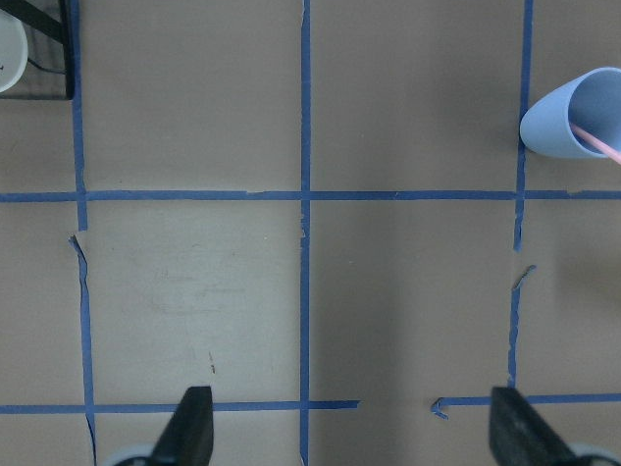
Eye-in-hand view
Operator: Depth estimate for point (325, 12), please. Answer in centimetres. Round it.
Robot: 48
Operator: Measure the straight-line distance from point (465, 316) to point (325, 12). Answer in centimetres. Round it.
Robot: 37
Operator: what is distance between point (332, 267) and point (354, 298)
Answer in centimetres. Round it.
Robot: 4
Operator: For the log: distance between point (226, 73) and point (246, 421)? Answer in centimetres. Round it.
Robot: 39
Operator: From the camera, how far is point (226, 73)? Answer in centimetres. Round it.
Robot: 48
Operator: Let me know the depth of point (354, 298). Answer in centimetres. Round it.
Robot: 51
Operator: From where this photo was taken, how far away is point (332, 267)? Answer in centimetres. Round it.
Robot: 51
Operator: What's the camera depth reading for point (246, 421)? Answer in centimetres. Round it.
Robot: 52
